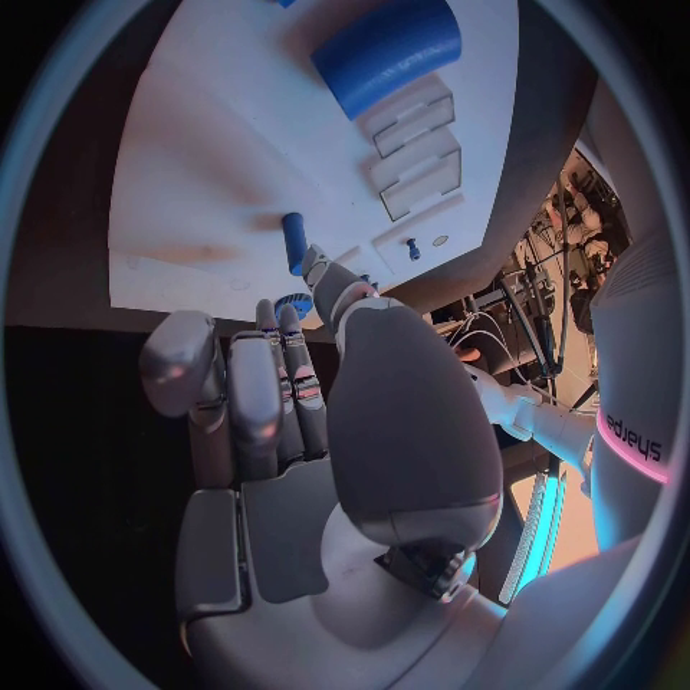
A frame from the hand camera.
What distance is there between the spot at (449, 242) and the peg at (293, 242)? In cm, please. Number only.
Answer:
23.6
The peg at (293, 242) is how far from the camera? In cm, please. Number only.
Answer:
12.8
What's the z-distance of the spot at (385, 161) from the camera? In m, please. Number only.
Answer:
0.109
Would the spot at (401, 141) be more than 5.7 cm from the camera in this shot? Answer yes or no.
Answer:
yes
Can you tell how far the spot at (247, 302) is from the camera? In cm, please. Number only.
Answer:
24.6
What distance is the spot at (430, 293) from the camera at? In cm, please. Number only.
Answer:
47.5
